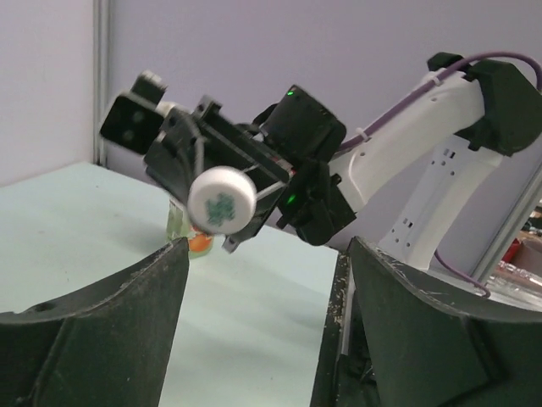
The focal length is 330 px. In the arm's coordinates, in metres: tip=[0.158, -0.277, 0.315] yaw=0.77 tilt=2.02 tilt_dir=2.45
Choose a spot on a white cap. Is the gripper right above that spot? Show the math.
White cap: at (221, 205)
Where the gripper would land: below the picture
Gap right in the picture ≈ -0.024 m
Gap up in the picture ≈ 0.010 m
Picture right, in the arm's axes = (cos(yaw), sin(yaw)) = (cos(0.77), sin(0.77)) = (0.718, 0.696)
Picture up, in the arm's axes = (-sin(yaw), cos(yaw)) = (-0.696, 0.718)
Move = gap right × picture right + gap up × picture up = -0.024 × (0.718, 0.696) + 0.010 × (-0.696, 0.718) = (-0.024, -0.010) m
New position = tip + move = (0.158, -0.277) + (-0.024, -0.010) = (0.134, -0.287) m
Distance to move = √((-0.024)² + (-0.010)²) = 0.026 m
Lined up (within 0.02 m)? 0.026 ≥ 0.02, so no
